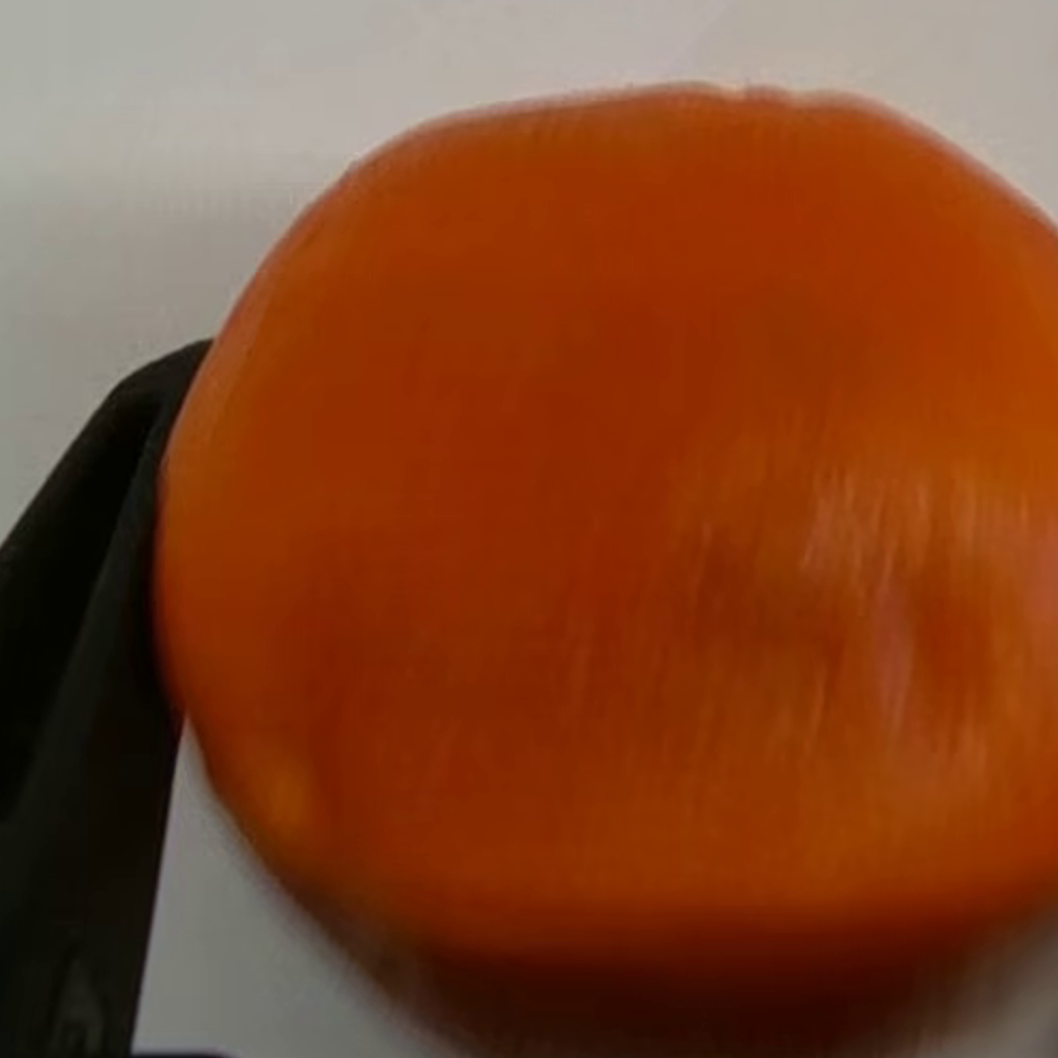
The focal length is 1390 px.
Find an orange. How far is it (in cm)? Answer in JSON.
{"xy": [687, 520], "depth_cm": 7.6}
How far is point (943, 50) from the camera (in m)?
0.151
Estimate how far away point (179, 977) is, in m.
0.158
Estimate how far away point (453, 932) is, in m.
0.078
